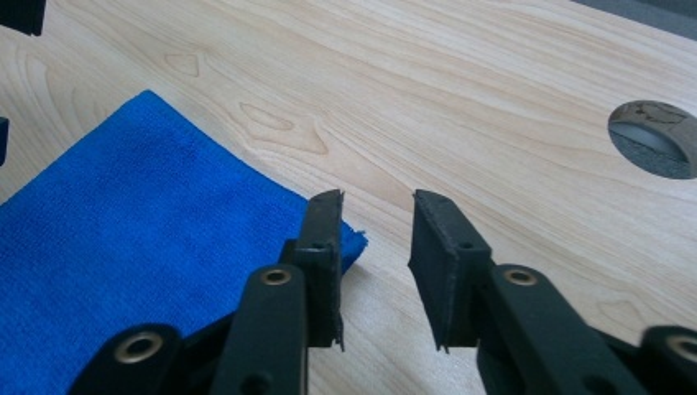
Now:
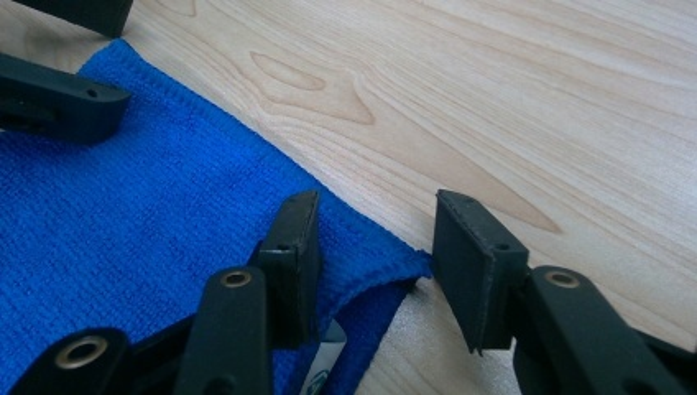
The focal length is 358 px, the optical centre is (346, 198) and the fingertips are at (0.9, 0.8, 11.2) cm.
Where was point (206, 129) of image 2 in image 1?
[205, 157]
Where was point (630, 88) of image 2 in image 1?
[513, 123]
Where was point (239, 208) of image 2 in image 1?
[234, 217]
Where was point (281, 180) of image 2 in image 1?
[263, 196]
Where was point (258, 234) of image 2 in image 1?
[249, 236]
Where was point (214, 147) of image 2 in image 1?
[212, 173]
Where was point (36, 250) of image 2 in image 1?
[89, 246]
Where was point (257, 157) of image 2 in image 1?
[243, 179]
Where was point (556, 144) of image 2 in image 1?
[457, 165]
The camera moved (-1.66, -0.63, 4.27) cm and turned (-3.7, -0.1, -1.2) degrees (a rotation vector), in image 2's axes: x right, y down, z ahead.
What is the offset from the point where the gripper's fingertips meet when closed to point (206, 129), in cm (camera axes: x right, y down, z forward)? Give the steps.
Same point in image 1: (205, 157)
Lens distortion: small
With the camera's turn undone = (205, 157) rotated by (3.7, 0.1, 1.2) degrees = (205, 130)
Parallax in x = 205 - 206 = -1 px, too small to triangulate
Estimated depth: about 11.2 cm
Right of the camera = (x - centre x) * depth / focal length = (206 - 346) * 11.2 / 358 = -4.4 cm
Down from the camera = (y - centre y) * depth / focal length = (129 - 198) * 11.2 / 358 = -2.2 cm
From the fingertips = (right, down, depth) - fingertips = (-4.4, -2.2, 11.2) - (0.9, 0.8, 11.2) = (-5.3, -3.0, 0.0) cm
Would closing now pinch that exact spot? no
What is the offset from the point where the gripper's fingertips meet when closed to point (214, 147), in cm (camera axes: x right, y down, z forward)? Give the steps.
Same point in image 1: (212, 173)
Lens distortion: small
With the camera's turn undone = (212, 173) rotated by (3.7, 0.1, 1.2) degrees = (213, 147)
Parallax in x = 213 - 214 = -1 px, too small to triangulate
Estimated depth: about 10.8 cm
Right of the camera = (x - centre x) * depth / focal length = (214 - 346) * 10.8 / 358 = -4.0 cm
Down from the camera = (y - centre y) * depth / focal length = (147 - 198) * 10.8 / 358 = -1.5 cm
From the fingertips = (right, down, depth) - fingertips = (-4.0, -1.5, 10.8) - (0.9, 0.8, 11.2) = (-4.9, -2.3, -0.4) cm
Would closing now pinch that exact spot? no
